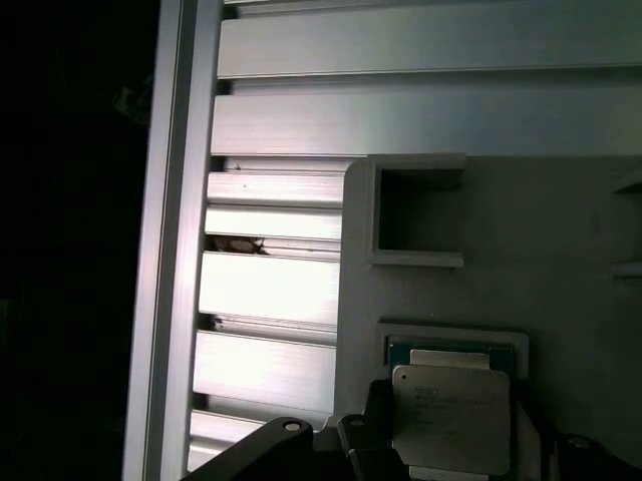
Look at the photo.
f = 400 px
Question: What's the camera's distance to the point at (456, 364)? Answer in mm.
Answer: I'd estimate 115 millimetres.

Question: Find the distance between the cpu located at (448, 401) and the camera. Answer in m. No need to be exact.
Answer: Close to 0.11 metres.

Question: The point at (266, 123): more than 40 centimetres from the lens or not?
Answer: No

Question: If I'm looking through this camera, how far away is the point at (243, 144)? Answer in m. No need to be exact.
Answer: About 0.19 metres.

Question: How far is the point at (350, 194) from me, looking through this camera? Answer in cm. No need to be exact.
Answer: 15 centimetres or so.

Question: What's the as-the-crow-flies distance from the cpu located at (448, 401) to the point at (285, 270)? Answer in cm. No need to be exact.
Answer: I'd say 9 centimetres.

